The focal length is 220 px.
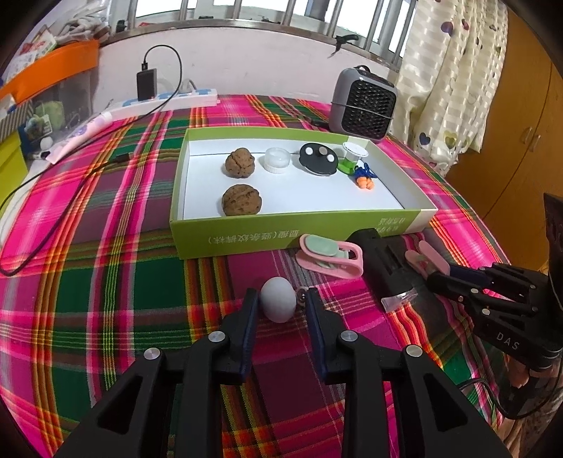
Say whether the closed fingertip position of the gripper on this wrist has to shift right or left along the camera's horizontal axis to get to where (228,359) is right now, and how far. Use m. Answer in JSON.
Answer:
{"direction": "left", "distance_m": 0.019}

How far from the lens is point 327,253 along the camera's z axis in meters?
0.135

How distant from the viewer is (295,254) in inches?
6.13

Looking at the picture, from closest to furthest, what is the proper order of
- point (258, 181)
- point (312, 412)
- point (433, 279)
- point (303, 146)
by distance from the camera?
point (312, 412)
point (433, 279)
point (258, 181)
point (303, 146)

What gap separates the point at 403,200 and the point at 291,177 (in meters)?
0.136

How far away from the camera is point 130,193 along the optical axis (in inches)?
6.58

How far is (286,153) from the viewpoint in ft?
0.712

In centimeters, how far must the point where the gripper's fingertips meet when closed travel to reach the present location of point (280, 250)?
3.8

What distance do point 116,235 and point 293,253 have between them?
143 millimetres

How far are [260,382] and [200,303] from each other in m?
0.058

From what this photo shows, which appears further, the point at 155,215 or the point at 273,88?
the point at 273,88

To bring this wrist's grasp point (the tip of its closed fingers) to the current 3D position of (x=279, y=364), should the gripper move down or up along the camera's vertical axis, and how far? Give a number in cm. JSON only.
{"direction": "down", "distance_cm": 3.4}

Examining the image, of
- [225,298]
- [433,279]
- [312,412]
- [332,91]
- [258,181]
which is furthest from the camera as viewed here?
[332,91]

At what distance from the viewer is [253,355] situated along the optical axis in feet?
0.350

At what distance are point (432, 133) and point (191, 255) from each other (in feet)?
2.816

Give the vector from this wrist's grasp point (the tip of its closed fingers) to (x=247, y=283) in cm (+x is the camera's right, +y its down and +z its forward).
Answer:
(-2.1, -0.7, 0.5)

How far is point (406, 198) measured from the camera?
0.727 ft

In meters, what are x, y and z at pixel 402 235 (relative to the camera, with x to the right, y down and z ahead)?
(0.123, -0.005, 0.196)

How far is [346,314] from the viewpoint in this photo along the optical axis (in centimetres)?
13.3

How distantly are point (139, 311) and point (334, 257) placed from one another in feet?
0.425

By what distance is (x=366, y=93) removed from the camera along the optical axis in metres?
0.273

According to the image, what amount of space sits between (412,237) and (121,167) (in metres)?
0.334

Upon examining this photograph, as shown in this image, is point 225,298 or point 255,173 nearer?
point 225,298

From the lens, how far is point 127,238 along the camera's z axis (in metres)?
0.137

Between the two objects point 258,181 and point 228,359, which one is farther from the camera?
point 258,181

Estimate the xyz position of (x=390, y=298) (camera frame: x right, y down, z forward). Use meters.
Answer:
(0.074, 0.040, 0.130)

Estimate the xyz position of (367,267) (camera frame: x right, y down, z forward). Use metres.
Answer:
(0.063, 0.021, 0.149)
